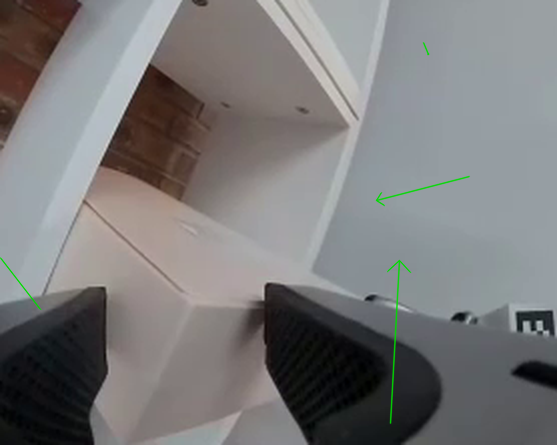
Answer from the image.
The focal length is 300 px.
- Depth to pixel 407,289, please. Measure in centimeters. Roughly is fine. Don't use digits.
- Fifty-nine centimetres.
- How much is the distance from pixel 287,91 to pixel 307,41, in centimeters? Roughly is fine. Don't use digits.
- Eight centimetres.
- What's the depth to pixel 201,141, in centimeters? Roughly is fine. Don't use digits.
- Fifty-five centimetres.
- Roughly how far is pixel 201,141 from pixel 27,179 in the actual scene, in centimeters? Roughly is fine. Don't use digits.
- Forty-three centimetres.
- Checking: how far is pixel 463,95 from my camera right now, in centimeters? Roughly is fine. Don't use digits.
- Fifty-nine centimetres.
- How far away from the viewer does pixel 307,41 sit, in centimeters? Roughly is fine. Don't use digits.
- Twenty-three centimetres.
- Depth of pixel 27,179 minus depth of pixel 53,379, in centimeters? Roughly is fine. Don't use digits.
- Eight centimetres.
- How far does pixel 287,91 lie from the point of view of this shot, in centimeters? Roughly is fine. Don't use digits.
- Thirty centimetres.
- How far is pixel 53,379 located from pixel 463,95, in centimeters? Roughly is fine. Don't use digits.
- Seventy-six centimetres.
